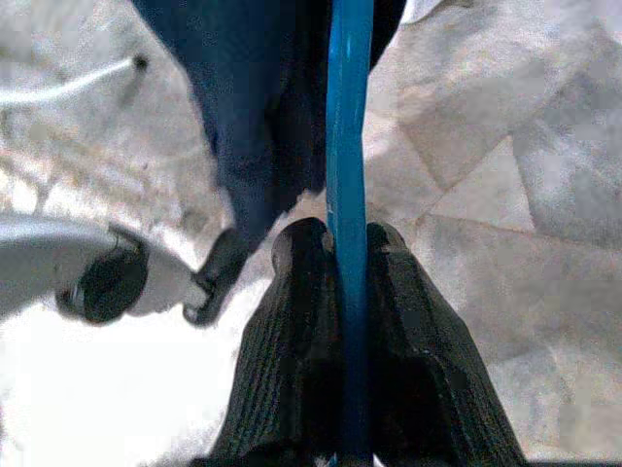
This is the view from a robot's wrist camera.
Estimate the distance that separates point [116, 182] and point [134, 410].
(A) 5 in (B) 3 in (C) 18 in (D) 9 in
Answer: C
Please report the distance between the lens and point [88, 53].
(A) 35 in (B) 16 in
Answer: A
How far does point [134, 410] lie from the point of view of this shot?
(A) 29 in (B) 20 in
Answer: A
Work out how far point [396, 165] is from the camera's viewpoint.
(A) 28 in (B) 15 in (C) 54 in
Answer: A
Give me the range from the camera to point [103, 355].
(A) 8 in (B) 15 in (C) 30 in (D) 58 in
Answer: C
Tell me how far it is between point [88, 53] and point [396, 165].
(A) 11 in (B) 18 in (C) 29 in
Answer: C
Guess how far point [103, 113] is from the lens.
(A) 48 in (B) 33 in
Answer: B
